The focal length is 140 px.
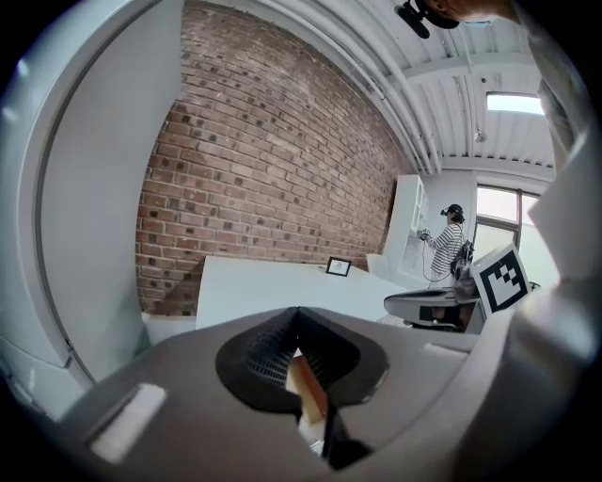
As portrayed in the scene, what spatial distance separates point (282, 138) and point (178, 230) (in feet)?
2.492

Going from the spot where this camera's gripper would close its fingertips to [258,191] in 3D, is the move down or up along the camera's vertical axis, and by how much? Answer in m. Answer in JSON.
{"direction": "up", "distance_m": 0.328}

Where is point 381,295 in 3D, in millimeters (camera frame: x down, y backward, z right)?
(315, -738, 477)

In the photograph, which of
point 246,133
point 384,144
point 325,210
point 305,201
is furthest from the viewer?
point 384,144

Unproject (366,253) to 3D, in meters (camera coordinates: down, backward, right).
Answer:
(0.144, -1.550, 0.768)

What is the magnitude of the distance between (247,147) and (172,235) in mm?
589

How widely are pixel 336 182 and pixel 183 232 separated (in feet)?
3.467

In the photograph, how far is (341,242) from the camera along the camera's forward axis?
4.076 ft

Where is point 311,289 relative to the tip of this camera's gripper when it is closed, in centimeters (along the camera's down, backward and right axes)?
(16.6, -51.6, 4.7)

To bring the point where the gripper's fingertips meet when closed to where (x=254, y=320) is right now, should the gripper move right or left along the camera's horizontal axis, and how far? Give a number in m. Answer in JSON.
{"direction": "left", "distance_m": 0.039}

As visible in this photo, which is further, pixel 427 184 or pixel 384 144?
pixel 427 184

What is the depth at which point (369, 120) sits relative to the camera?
1147mm

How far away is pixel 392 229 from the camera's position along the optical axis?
1573 millimetres

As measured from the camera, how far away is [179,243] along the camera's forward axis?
577 mm

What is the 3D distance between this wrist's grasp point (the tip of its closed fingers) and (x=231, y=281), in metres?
0.480

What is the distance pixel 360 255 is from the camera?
148.2cm

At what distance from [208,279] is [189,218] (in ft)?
1.122

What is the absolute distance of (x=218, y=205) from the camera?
0.650 metres

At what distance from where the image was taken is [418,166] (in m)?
2.075

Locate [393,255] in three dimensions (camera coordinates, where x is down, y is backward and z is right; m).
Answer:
(0.172, -1.526, 1.126)

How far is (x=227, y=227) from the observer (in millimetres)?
698

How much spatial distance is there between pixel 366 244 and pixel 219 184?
1475 mm

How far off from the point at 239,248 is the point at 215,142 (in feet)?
1.859

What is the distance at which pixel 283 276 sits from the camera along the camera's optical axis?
0.695m

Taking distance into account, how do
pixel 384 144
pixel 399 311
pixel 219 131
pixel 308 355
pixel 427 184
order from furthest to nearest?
1. pixel 427 184
2. pixel 384 144
3. pixel 219 131
4. pixel 399 311
5. pixel 308 355

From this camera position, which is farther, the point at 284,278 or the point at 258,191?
the point at 258,191

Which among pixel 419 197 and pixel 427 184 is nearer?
pixel 419 197
